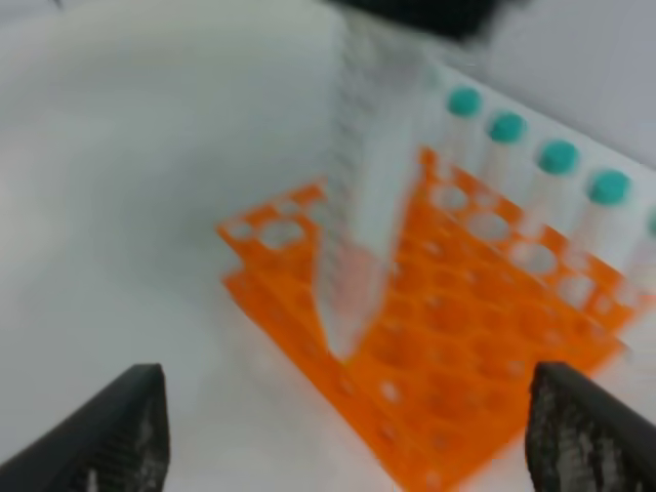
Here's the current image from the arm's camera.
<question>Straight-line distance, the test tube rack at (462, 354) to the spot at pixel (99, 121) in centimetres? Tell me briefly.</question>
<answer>Straight line: 40 cm.</answer>
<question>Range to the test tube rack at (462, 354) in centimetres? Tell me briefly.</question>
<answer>That's 33 cm.</answer>
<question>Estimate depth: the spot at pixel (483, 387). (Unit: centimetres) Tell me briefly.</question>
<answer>It's 31 cm away.</answer>
